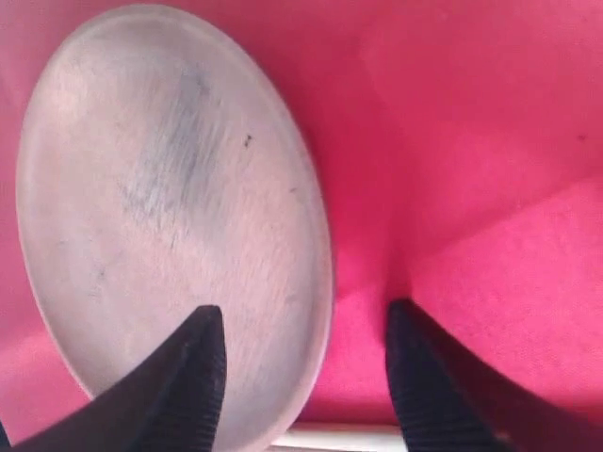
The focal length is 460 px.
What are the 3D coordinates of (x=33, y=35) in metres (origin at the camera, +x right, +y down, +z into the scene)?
(-0.110, -0.071, 0.194)

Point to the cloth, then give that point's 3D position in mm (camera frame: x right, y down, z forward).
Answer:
(490, 235), at (43, 7, 106)

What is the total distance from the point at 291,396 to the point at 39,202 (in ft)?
0.43

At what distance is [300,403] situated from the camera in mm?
125

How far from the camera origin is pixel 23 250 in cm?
19.8

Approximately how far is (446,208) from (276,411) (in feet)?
0.24

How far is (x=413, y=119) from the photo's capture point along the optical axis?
0.11 m

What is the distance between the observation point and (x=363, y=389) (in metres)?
0.13

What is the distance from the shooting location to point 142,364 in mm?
88

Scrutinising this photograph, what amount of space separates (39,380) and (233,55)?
19.4cm

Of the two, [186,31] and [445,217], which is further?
[186,31]

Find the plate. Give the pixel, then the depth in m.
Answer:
(159,206), 0.160 m

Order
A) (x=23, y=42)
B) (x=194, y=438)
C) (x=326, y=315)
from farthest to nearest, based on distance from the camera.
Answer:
1. (x=23, y=42)
2. (x=326, y=315)
3. (x=194, y=438)

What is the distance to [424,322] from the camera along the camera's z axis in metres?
0.10

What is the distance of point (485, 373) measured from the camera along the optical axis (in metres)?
0.08

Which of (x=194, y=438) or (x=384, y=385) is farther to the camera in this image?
(x=384, y=385)

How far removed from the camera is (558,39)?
0.306 feet

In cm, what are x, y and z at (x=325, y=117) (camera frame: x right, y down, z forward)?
(0.7, -2.4, 12.5)

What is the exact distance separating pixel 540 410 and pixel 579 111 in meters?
0.06
